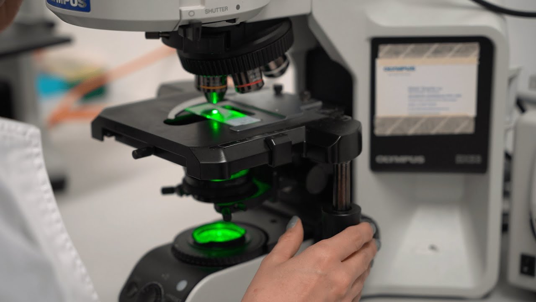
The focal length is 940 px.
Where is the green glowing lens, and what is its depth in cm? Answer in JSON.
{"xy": [217, 233], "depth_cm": 79.2}
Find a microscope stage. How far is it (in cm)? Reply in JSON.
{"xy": [233, 141], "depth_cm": 68.0}
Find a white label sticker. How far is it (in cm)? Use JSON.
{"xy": [426, 89], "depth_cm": 77.8}
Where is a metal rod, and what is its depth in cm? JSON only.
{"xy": [342, 186], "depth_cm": 72.8}
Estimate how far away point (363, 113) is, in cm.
78.1
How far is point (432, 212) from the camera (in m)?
0.833
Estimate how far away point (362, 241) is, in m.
0.725
